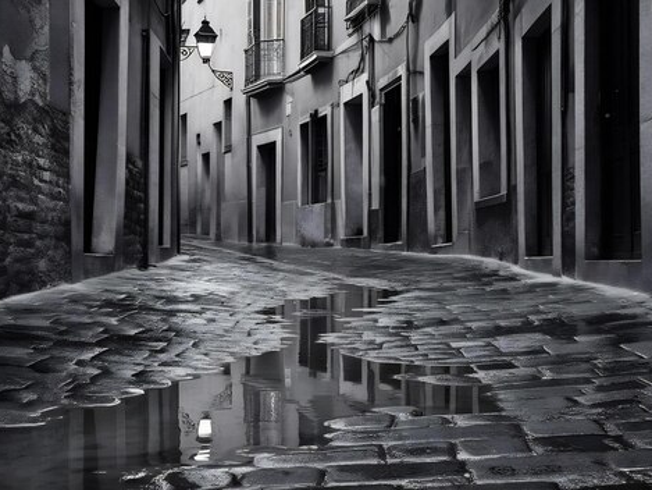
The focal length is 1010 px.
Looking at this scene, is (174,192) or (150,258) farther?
(174,192)

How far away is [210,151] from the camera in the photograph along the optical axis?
2829 centimetres

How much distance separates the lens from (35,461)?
300 centimetres

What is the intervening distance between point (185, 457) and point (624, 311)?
4.01 m

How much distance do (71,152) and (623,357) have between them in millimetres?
5432

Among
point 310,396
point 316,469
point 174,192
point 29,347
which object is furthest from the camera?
point 174,192

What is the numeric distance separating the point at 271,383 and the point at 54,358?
116 centimetres

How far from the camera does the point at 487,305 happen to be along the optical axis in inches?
295

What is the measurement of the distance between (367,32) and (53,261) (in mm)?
11618

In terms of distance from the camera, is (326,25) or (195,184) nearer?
(326,25)

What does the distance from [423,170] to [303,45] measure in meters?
7.64

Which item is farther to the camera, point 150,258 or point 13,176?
point 150,258

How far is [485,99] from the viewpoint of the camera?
42.1ft

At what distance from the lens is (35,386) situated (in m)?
4.24

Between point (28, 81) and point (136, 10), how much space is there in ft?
14.3

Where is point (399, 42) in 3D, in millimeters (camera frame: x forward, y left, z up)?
(16873, -1234, 3388)

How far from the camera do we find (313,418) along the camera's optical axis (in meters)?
3.69

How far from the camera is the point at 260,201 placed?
2519cm

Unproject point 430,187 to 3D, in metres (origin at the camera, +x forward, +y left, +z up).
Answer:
(14.81, -1.53, 0.85)

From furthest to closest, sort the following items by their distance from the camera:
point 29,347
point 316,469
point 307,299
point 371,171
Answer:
point 371,171, point 307,299, point 29,347, point 316,469

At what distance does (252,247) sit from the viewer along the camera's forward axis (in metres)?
20.9

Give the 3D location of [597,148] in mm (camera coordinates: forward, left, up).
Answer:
(8480, -2289, 816)

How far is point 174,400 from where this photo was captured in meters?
4.05
